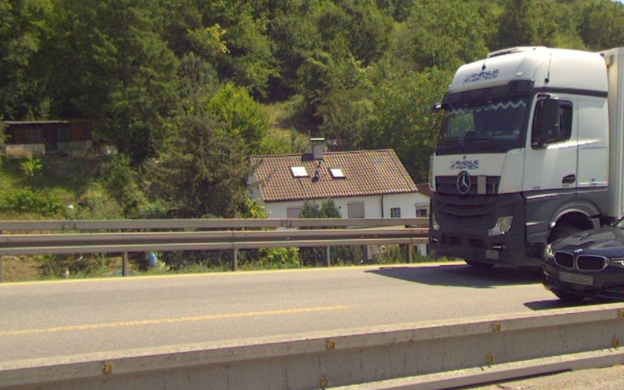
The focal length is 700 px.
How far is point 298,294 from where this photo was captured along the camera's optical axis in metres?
9.56

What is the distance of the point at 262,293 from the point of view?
371 inches

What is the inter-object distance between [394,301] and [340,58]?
66.1 metres

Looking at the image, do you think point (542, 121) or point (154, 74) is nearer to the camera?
point (542, 121)

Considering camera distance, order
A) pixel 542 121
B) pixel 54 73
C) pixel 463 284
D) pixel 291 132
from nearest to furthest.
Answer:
pixel 463 284, pixel 542 121, pixel 291 132, pixel 54 73

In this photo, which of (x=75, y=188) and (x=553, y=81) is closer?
(x=553, y=81)

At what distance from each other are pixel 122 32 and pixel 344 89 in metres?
22.2

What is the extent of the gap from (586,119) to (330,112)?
48447 millimetres

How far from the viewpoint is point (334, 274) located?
11.3 metres

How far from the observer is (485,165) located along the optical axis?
12.8 meters

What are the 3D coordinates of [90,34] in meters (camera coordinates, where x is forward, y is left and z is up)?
(55.35, 17.43, 12.17)

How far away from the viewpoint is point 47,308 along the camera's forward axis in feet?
26.8

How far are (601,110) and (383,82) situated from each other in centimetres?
6176

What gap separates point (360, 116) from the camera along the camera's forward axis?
60.9m

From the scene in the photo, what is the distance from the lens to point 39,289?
957 centimetres

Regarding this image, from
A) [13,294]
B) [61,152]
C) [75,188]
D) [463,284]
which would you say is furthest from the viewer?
[61,152]

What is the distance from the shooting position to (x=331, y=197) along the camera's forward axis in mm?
38517

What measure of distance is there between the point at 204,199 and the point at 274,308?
28087mm

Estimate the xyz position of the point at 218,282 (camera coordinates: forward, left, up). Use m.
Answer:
(10.33, 1.38, -1.24)

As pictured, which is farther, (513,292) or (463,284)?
(463,284)

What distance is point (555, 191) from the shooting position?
11.7 meters

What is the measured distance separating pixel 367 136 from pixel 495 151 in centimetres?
4930

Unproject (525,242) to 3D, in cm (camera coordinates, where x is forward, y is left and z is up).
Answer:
(1210, -374, -79)
